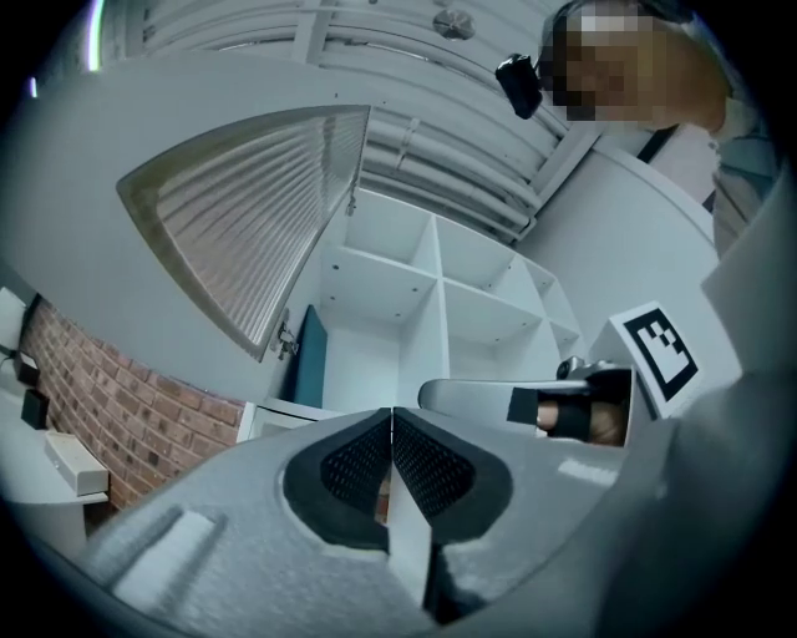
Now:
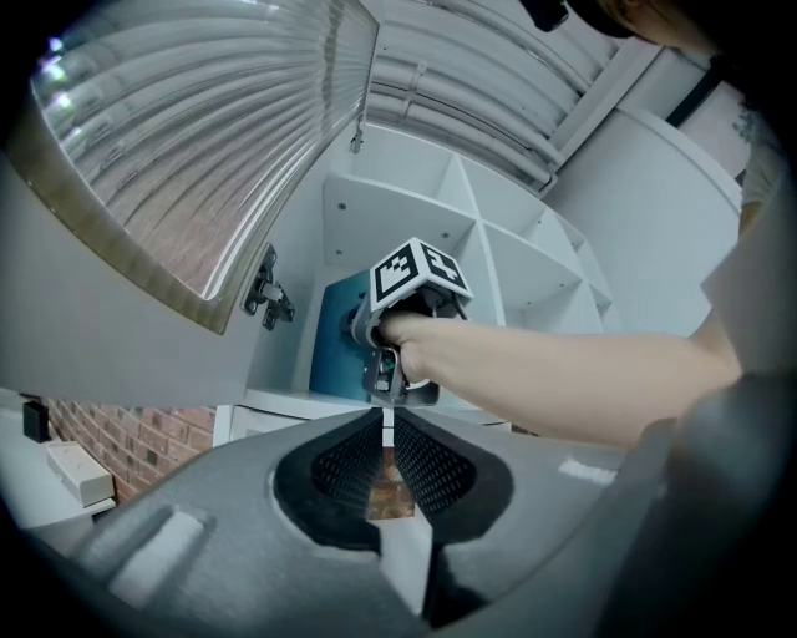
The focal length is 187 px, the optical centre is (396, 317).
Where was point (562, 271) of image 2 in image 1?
[522, 314]
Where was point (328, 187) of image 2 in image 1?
[325, 251]
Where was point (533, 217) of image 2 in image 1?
[502, 264]
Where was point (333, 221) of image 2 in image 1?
[328, 276]
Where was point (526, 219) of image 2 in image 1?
[495, 267]
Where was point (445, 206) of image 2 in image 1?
[412, 270]
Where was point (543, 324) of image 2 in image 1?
[509, 359]
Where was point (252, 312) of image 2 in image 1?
[274, 349]
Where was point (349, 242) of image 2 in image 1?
[340, 292]
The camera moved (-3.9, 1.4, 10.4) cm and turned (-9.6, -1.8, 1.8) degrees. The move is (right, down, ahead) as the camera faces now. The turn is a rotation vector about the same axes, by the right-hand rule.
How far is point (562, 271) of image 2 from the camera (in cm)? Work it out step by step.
In image 1: (522, 314)
Lens distortion: too large to triangulate
Depth ~ 38.9 cm
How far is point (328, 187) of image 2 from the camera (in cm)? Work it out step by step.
In image 1: (325, 251)
Lens distortion: too large to triangulate
Depth ~ 26.2 cm
